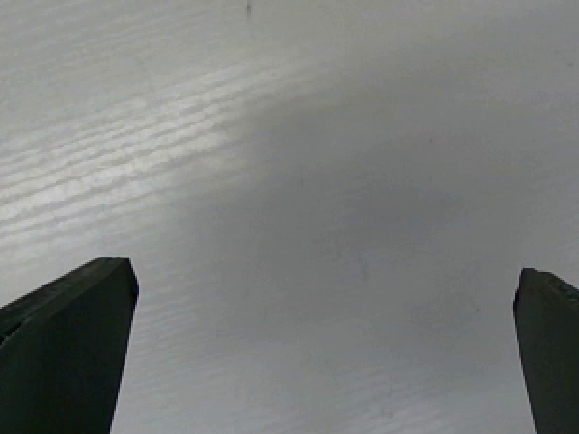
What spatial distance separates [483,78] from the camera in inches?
11.56

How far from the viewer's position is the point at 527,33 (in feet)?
0.959

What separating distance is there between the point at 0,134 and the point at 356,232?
0.139m

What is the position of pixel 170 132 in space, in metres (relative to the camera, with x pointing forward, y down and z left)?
(0.292, -0.032, 0.045)

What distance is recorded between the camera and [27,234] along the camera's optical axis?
295 millimetres

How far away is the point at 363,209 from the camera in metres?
0.298

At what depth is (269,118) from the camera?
0.293m

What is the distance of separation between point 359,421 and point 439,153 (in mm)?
112

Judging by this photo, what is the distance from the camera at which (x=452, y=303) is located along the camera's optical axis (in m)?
0.303

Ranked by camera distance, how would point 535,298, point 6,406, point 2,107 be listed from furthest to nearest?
point 2,107
point 535,298
point 6,406

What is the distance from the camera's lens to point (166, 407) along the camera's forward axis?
0.996 feet

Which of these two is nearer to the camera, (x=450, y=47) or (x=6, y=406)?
(x=6, y=406)

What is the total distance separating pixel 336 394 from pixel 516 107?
13.5 centimetres

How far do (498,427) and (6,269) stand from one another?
20.5 cm

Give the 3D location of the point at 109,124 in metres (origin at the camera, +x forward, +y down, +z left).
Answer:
(0.292, -0.035, 0.067)

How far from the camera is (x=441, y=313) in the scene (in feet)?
0.993

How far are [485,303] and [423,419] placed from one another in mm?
54

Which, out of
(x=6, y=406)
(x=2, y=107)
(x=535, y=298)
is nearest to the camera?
(x=6, y=406)

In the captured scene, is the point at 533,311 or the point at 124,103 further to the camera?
the point at 124,103

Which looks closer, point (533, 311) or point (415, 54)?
point (533, 311)

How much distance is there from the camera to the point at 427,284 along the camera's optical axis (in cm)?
30.1

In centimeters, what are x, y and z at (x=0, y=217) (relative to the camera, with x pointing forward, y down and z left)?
(29.4, 0.0, 10.8)

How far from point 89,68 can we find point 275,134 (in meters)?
0.073
